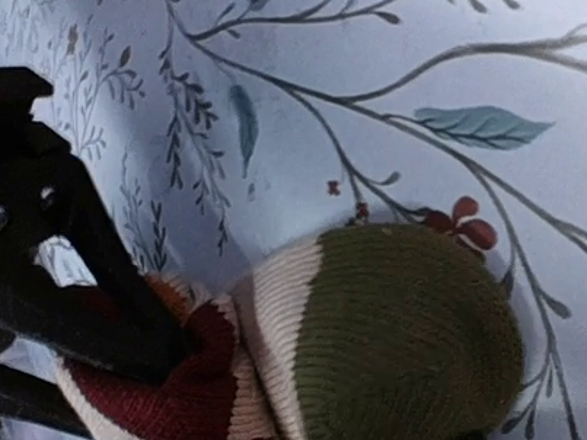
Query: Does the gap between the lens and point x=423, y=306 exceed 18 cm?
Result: no
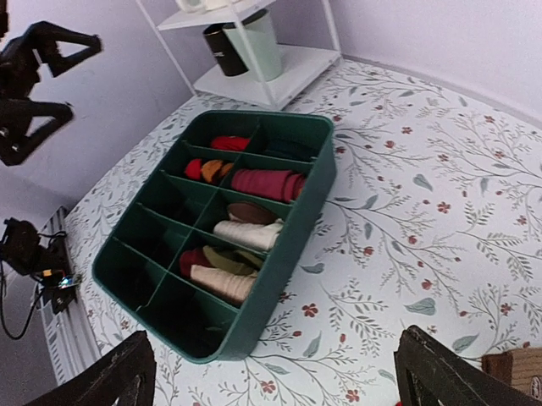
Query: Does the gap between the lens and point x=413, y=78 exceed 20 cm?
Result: yes
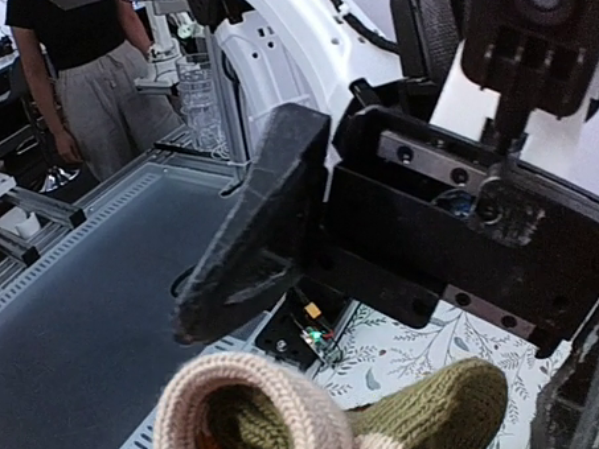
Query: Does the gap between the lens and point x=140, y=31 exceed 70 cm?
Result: yes
